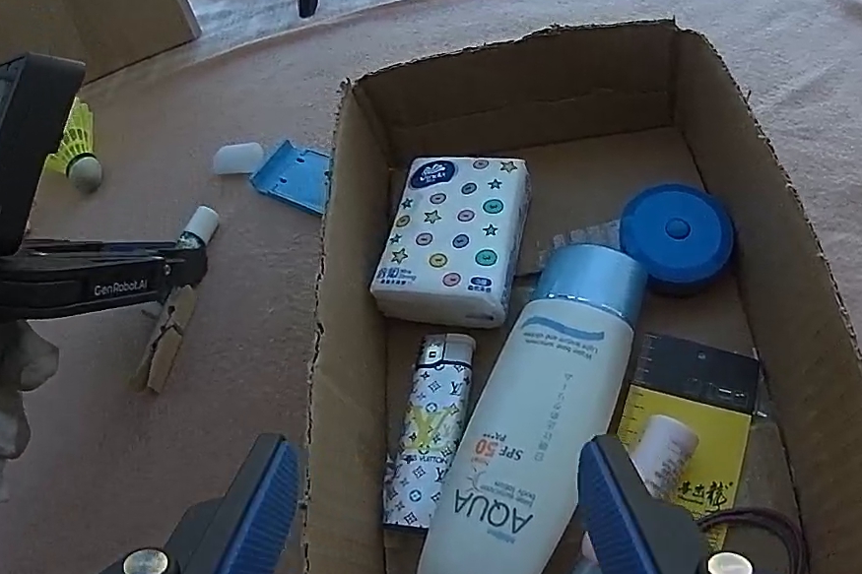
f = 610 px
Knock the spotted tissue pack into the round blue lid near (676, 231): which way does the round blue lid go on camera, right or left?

Right.

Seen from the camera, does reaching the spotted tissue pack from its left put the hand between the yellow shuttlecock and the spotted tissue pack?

Yes.

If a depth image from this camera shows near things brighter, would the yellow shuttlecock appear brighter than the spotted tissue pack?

No.

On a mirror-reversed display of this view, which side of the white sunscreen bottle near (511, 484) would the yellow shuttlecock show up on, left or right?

Right.

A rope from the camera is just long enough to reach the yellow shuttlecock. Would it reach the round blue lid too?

Yes.

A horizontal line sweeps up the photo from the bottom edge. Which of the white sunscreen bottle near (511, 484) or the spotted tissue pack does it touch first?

The white sunscreen bottle.

